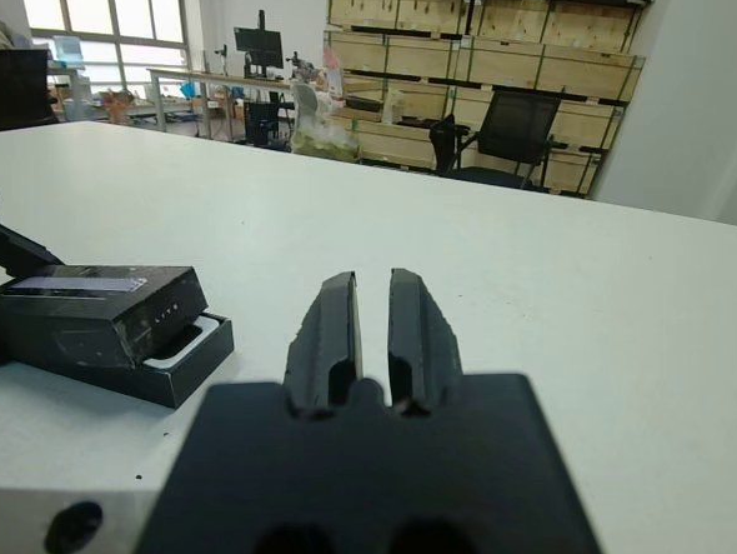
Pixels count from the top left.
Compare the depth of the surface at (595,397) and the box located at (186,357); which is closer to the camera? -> box located at (186,357)
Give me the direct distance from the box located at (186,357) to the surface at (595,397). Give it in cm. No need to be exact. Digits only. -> 22
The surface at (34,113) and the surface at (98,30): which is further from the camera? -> surface at (98,30)
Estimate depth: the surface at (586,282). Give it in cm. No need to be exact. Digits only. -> 35
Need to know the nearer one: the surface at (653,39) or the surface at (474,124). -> surface at (653,39)
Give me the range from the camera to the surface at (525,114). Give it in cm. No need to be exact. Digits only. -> 231
